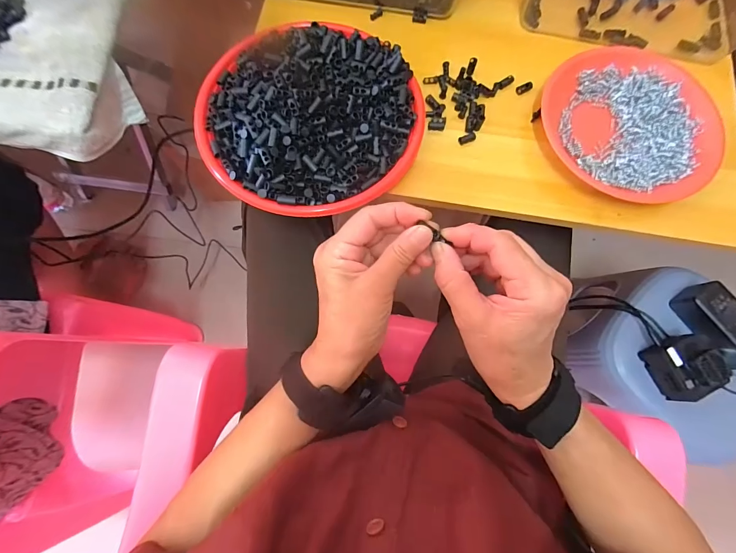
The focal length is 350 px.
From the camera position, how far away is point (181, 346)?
0.351 metres

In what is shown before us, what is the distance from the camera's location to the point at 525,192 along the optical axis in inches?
15.78

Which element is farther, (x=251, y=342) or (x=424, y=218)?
(x=251, y=342)

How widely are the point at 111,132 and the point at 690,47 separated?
736 millimetres

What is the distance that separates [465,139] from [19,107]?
19.83 inches

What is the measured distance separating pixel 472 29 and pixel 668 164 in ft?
0.916

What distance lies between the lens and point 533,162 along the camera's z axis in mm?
409

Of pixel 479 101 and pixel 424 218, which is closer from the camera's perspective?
pixel 424 218

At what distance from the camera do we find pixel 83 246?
0.888 m

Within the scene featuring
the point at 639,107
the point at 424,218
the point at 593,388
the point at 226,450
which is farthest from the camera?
the point at 593,388

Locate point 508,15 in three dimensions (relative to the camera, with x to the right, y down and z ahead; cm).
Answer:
(17.9, -33.2, 44.2)

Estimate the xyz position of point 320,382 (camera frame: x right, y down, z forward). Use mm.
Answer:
(-34, 75, 248)

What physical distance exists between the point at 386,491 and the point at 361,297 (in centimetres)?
15.2

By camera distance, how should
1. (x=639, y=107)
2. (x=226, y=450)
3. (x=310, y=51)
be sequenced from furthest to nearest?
(x=639, y=107), (x=310, y=51), (x=226, y=450)

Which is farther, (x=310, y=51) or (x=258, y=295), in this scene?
(x=258, y=295)

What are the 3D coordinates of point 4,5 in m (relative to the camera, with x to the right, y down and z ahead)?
(-0.439, -0.326, 0.418)

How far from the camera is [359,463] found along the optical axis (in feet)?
0.897

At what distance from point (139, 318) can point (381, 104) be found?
616mm

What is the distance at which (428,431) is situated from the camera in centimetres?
30.2

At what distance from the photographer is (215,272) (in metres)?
0.876

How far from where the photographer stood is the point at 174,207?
35.51 inches

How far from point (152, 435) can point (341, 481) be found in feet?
0.643

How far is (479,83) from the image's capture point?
0.409m
